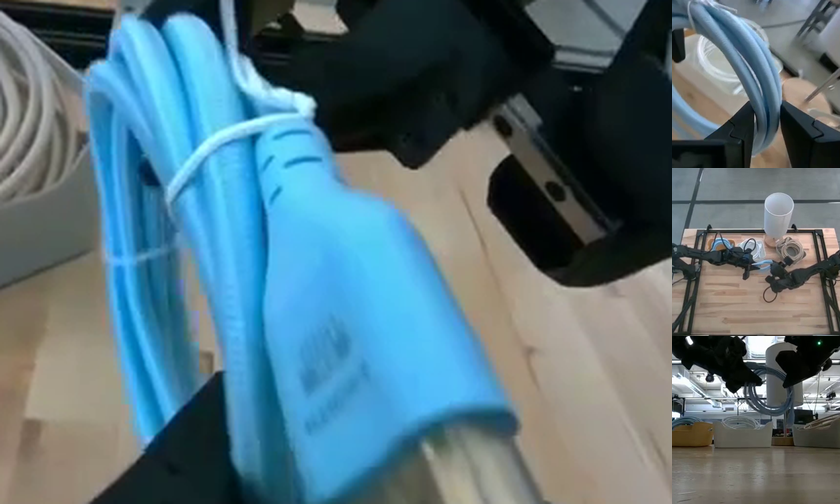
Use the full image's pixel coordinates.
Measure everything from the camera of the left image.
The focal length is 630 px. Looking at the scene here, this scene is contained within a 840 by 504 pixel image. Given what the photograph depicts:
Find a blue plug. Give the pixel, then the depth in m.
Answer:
(387, 385), 0.062 m

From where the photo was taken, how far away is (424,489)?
0.056 m

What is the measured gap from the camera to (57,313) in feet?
1.024

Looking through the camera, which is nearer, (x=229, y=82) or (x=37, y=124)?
(x=229, y=82)

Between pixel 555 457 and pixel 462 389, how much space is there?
29.6cm

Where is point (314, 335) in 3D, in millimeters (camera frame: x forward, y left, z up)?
(71, 2, -9)

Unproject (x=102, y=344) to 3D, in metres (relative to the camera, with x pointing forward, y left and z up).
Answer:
(0.305, 0.118, -0.047)

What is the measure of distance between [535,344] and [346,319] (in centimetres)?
33.5

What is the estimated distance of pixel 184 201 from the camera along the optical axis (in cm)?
9.2

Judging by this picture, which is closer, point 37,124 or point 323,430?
point 323,430

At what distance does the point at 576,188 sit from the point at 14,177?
24.1cm

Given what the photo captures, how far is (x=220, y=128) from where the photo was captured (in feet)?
0.303

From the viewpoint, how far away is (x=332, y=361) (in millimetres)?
68

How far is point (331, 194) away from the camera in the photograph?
0.266ft

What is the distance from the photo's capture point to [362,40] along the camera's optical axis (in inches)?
5.73

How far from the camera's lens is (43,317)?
308mm

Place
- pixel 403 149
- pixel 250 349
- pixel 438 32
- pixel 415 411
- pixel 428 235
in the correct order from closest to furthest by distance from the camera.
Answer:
pixel 415 411 < pixel 250 349 < pixel 438 32 < pixel 403 149 < pixel 428 235
